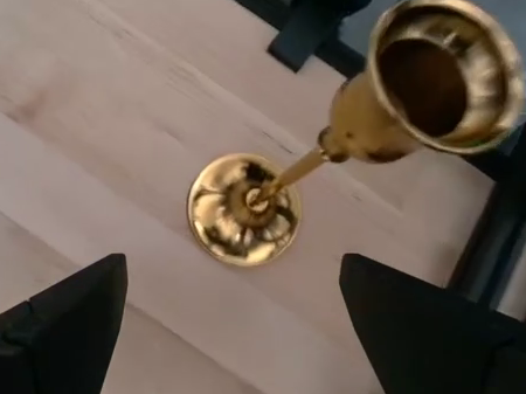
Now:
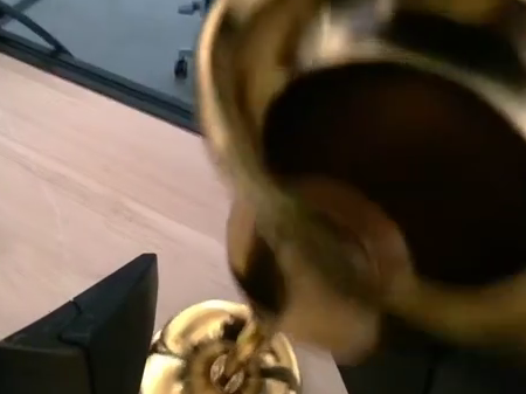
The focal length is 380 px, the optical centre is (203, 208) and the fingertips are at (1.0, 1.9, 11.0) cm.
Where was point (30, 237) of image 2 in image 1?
[103, 83]
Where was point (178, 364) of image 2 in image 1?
[219, 197]
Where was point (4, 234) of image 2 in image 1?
[82, 78]
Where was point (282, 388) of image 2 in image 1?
[285, 224]
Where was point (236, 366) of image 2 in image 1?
[265, 197]
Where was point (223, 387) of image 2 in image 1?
[253, 208]
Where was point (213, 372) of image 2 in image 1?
[248, 198]
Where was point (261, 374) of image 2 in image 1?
[276, 209]
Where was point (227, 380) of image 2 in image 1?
[256, 204]
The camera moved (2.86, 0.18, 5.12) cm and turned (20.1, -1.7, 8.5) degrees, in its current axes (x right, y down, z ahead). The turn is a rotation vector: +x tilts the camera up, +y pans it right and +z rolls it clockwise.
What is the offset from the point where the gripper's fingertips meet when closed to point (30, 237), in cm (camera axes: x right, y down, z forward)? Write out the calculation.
Same point in image 1: (103, 83)
Lens distortion: small
With the camera's turn undone = (103, 83) rotated by (-20.1, 1.7, -8.5) degrees = (112, 235)
Parallax in x = 112 - 30 = 82 px
Pixels from centre = 112 - 203 = -91 px
Depth = (focal length · move right - pixels from centre · move ahead) / parallax = (380 · 2.86 - (-91) · 5.12) / 82 = (1086.8 - (-465.92)) / 82 = 1552.72 / 82 = 18.9 cm
Right of the camera = (x - centre x) · depth / focal length = (30 - 203) · 18.9 / 380 = -8.6 cm
Down from the camera = (y - centre y) · depth / focal length = (237 - 208) · 18.9 / 380 = 1.4 cm
From the fingertips = (right, down, depth) - fingertips = (-8.6, 1.4, 18.9) - (1.0, 1.9, 11.0) = (-9.6, -0.5, 7.9) cm
If I closed now, would that point be between the fingertips? no
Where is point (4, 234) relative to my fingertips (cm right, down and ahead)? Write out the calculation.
Same point in image 1: (82, 78)
Lens distortion: small
With the camera's turn undone = (82, 78) rotated by (-20.1, 1.7, -8.5) degrees = (92, 233)
Parallax in x = 92 - 4 = 88 px
Pixels from centre = 92 - 203 = -111 px
Depth = (focal length · move right - pixels from centre · move ahead) / parallax = (380 · 2.86 - (-111) · 5.12) / 88 = (1086.8 - (-568.32)) / 88 = 1655.12 / 88 = 18.8 cm
Right of the camera = (x - centre x) · depth / focal length = (4 - 203) · 18.8 / 380 = -9.8 cm
Down from the camera = (y - centre y) · depth / focal length = (234 - 208) · 18.8 / 380 = 1.3 cm
From the fingertips = (right, down, depth) - fingertips = (-9.8, 1.3, 18.8) - (1.0, 1.9, 11.0) = (-10.8, -0.6, 7.8) cm
If I closed now, would that point be between the fingertips? no
